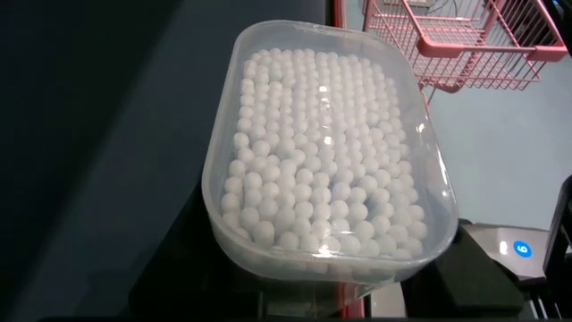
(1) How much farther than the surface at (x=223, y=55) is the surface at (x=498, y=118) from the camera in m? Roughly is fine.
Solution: 1.2
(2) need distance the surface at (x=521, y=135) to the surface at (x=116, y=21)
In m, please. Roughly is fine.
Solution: 1.7
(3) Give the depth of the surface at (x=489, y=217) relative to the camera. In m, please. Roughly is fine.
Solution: 1.2
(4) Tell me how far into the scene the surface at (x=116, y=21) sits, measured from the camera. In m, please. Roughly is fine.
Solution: 0.2
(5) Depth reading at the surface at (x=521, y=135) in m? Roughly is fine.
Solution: 1.4
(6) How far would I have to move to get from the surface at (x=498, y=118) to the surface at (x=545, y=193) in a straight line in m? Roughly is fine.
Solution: 0.4
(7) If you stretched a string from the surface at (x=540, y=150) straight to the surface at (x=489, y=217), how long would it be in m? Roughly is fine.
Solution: 0.5
